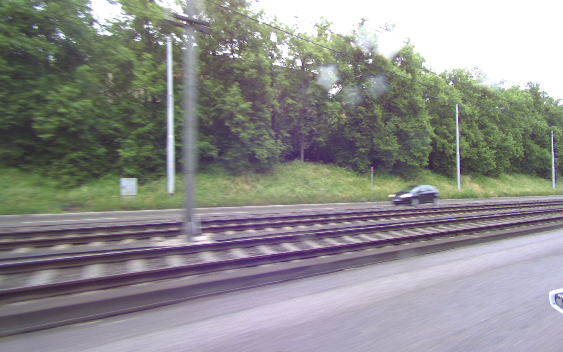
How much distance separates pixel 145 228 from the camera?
29.0 feet

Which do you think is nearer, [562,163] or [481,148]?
[481,148]

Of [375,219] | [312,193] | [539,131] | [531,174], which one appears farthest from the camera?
[531,174]

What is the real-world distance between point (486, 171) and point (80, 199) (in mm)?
51801

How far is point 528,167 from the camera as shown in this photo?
56.8 meters

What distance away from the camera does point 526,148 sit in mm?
52118

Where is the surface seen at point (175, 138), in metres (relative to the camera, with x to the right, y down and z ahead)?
(-8.00, -2.85, 21.26)

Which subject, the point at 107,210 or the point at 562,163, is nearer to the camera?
the point at 107,210

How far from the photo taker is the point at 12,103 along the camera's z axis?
1563 cm

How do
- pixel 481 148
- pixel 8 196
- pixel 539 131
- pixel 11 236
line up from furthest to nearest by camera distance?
pixel 539 131
pixel 481 148
pixel 8 196
pixel 11 236

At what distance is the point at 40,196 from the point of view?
48.2 feet

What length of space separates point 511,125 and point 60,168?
65.0 meters

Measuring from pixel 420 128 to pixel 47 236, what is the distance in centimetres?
3422

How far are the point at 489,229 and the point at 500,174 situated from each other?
48.2m

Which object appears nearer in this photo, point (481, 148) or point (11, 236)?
point (11, 236)

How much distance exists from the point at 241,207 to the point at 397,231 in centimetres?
1166

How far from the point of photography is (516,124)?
5246 centimetres

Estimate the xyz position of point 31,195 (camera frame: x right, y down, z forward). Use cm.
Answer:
(-1279, 85, 1463)

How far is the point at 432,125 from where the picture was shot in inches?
1519

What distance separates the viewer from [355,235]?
824cm

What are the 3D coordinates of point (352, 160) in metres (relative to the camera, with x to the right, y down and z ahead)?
(7.34, -1.74, 30.55)

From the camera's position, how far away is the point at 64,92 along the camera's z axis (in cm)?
1624

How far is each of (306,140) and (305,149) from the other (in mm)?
1856
